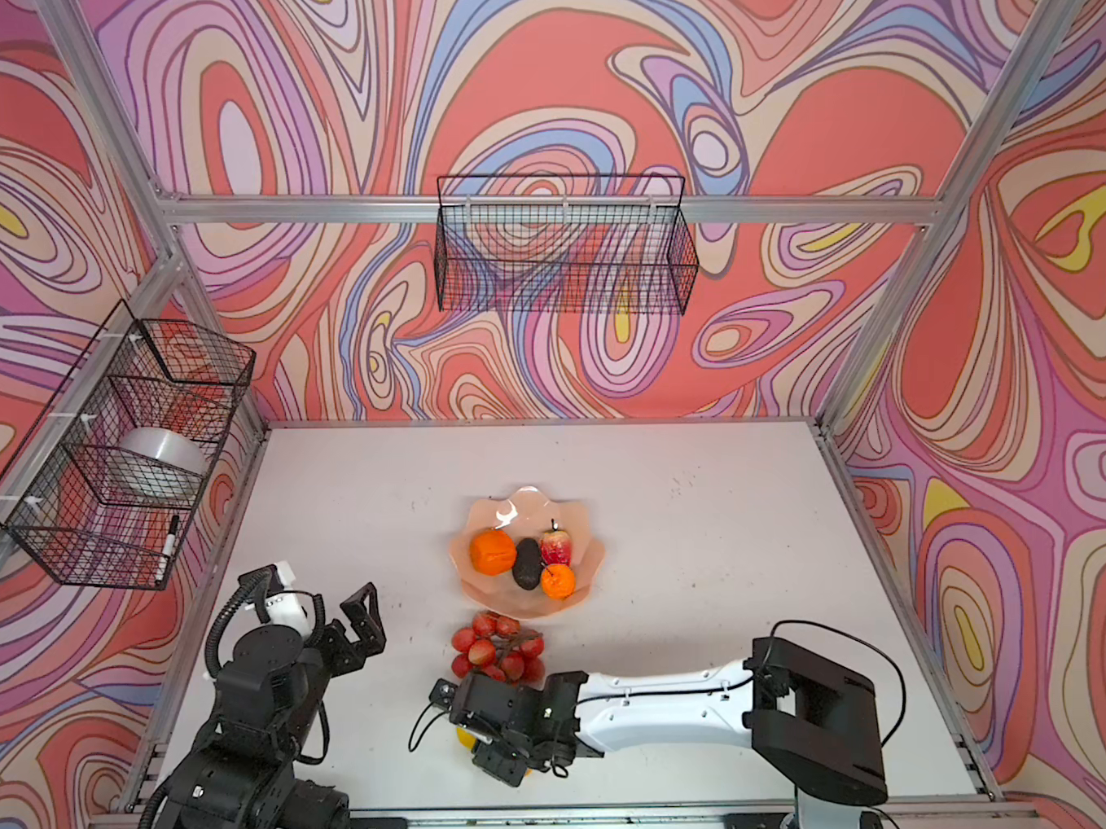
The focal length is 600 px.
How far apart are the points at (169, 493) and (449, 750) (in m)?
0.500
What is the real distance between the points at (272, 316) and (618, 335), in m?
0.640
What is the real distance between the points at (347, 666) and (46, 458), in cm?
41.4
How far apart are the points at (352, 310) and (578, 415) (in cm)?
50.4
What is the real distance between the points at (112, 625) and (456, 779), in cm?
52.2
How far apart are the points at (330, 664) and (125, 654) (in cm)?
43.9
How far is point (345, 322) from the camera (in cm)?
110.1
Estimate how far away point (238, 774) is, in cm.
48.4
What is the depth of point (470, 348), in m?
1.143
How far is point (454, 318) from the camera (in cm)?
110.4
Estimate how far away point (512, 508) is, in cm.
105.0
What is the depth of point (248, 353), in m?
0.872
